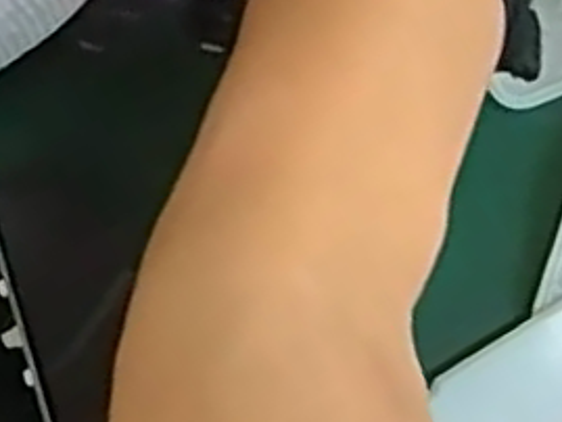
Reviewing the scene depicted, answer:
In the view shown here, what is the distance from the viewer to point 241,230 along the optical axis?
0.207 m

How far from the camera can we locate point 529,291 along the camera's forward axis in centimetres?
30.3

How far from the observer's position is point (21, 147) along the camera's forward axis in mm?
308

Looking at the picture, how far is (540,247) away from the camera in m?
0.305

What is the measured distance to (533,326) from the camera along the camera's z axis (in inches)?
11.66

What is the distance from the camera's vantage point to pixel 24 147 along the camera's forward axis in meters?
0.309

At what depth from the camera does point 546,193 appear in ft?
1.009

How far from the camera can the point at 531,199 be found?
30.9cm
